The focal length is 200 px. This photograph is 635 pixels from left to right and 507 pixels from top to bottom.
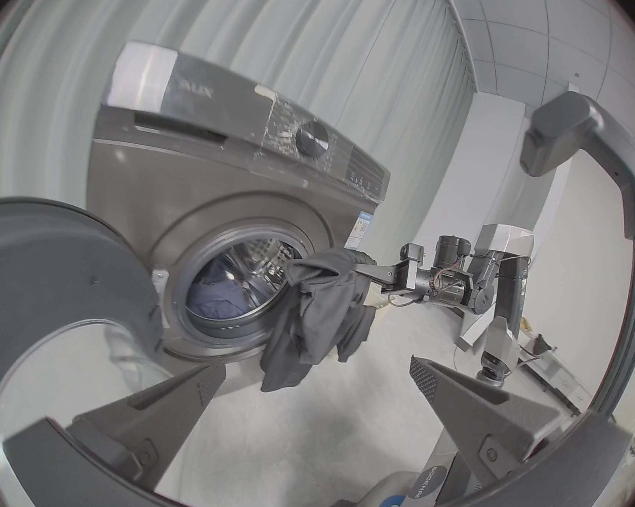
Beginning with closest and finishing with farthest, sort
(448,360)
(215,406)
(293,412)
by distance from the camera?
(215,406)
(293,412)
(448,360)

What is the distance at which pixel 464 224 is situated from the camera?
6.889ft

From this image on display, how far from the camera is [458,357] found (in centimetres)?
136.2

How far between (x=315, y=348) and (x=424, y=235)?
2565mm

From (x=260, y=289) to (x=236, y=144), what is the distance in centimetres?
55.8

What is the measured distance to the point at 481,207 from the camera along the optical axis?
6.422 feet

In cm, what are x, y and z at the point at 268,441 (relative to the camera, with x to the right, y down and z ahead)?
(-15.7, 61.1, 46.7)

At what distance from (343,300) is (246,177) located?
24.1 cm

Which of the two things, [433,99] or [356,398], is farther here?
[433,99]

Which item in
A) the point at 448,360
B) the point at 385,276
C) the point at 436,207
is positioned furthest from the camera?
the point at 436,207

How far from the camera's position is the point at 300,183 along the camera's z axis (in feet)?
1.111

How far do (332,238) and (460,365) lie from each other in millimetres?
1670

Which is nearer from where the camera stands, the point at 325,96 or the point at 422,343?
the point at 325,96

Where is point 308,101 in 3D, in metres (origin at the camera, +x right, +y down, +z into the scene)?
(-0.041, -0.699, 0.774)

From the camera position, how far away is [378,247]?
6.483ft

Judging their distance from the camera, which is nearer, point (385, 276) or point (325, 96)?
point (385, 276)

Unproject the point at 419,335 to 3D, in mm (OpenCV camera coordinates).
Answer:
(878, 690, 1488)

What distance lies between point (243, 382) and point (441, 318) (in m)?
2.264

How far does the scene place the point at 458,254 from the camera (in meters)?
0.311

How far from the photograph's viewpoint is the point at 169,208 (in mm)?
227

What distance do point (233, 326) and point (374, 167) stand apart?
55.7cm

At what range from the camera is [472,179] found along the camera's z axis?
197.3 centimetres

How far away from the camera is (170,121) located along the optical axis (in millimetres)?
171
